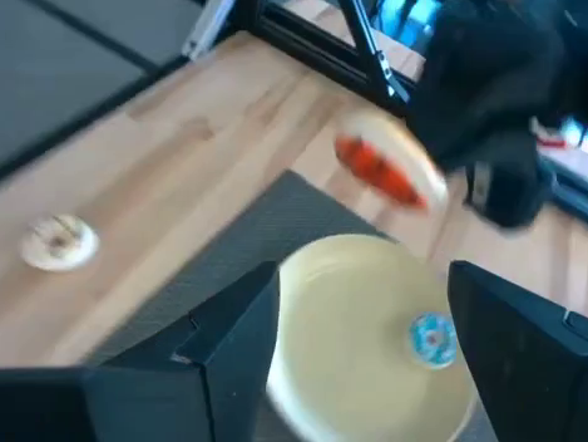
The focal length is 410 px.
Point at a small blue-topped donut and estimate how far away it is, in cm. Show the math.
Position in the image: (433, 338)
Endpoints: (432, 312), (432, 368)
Apparent span = 368 - 312 = 56 px
Real span: about 5.2 cm
Depth = focal length * real span / apparent span = 410 * 5.2 / 56 = 38.1 cm
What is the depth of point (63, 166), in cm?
37.7
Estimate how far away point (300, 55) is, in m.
0.575
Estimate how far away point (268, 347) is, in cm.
9.2
